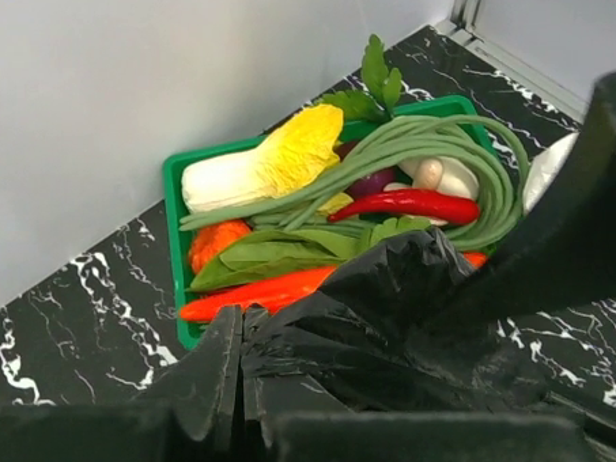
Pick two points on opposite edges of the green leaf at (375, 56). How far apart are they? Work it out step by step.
Real size: about 6.4 cm
Endpoints: (372, 95), (378, 36)
Size in pixels = sqrt((378 - 372)^2 + (95 - 36)^2) = 59 px
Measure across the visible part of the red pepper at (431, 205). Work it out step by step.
Real size: about 13.8 cm
Endpoints: (348, 205), (478, 206)
Size in pixels = sqrt((478 - 348)^2 + (206 - 205)^2) = 130 px
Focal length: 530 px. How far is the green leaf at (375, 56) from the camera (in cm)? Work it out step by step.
Depth = focal length * real size / size in pixels = 530 * 6.4 / 59 = 57.5 cm
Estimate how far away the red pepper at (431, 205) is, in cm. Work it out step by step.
Depth = focal length * real size / size in pixels = 530 * 13.8 / 130 = 56.3 cm
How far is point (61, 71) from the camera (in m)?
0.478
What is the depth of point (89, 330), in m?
0.616
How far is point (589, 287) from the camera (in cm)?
18.6
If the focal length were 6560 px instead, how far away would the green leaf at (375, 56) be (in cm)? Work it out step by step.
Depth = focal length * real size / size in pixels = 6560 * 6.4 / 59 = 711.6 cm
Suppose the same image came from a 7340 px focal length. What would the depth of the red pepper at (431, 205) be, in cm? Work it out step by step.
Depth = focal length * real size / size in pixels = 7340 * 13.8 / 130 = 779.2 cm
